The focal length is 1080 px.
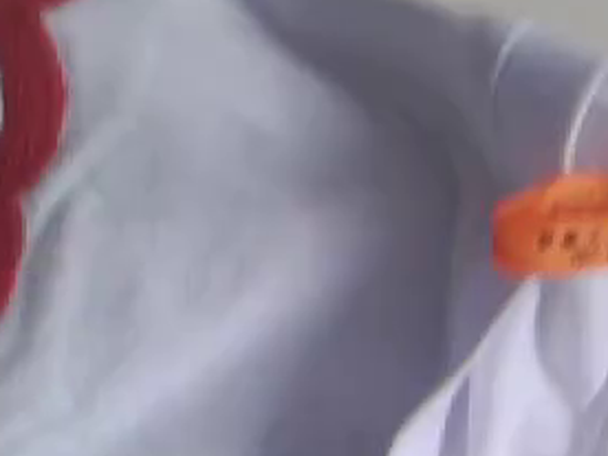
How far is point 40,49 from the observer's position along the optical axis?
21.9 centimetres

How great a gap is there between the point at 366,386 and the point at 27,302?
73 mm

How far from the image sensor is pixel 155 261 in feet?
0.752

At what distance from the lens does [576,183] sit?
7.23 inches

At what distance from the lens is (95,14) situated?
22.2 cm

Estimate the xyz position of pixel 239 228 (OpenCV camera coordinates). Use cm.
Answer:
(-1.4, 0.0, 23.4)

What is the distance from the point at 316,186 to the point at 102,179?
4.5 cm

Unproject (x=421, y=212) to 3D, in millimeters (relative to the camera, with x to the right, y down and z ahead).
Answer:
(26, -3, 240)

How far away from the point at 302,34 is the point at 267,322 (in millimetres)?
63

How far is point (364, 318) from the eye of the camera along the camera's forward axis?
239mm

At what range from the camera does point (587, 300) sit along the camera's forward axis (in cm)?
20.4

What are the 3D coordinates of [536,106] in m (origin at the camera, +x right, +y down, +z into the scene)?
(0.041, -0.021, 0.191)

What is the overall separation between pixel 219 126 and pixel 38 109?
3.7cm

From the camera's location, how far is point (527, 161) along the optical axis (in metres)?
0.193

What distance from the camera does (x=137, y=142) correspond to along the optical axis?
0.744ft

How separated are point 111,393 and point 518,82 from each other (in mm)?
103

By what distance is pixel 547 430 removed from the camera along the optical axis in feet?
0.670
